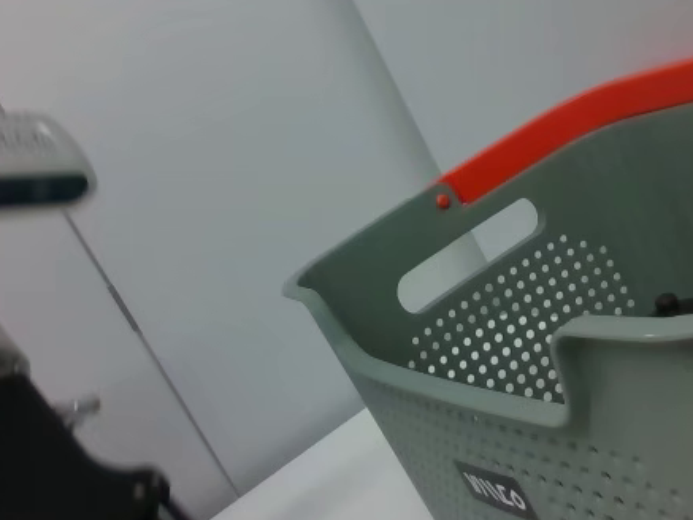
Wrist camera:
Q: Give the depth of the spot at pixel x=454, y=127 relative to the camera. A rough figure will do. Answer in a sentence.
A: The spot at pixel x=454, y=127 is at a depth of 79 centimeters.
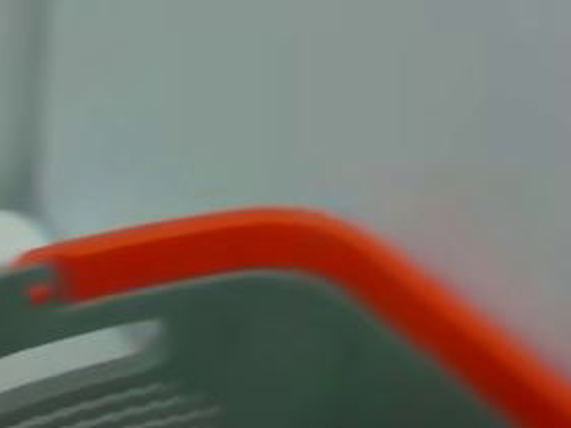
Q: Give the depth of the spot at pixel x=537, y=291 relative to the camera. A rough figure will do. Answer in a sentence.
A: The spot at pixel x=537, y=291 is at a depth of 44 centimeters.
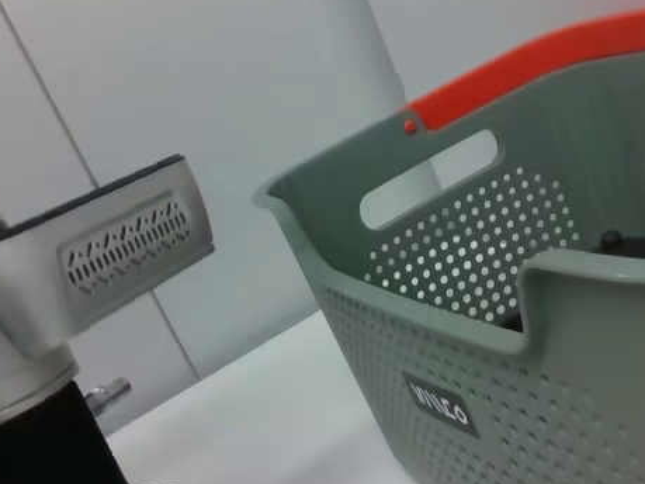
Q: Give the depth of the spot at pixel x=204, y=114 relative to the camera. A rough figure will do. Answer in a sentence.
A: The spot at pixel x=204, y=114 is at a depth of 79 centimeters.
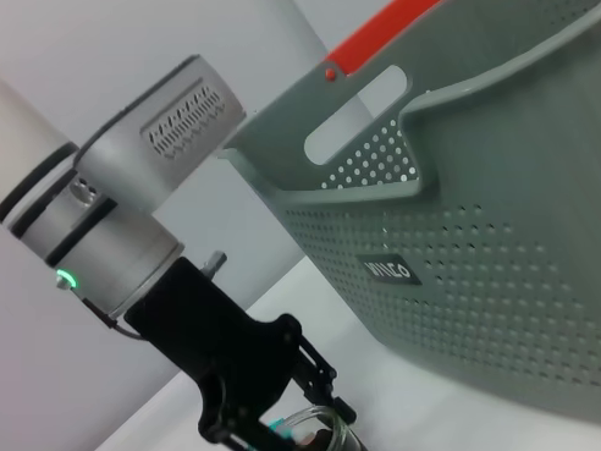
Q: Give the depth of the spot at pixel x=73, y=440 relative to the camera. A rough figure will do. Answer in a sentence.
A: The spot at pixel x=73, y=440 is at a depth of 80 centimeters.
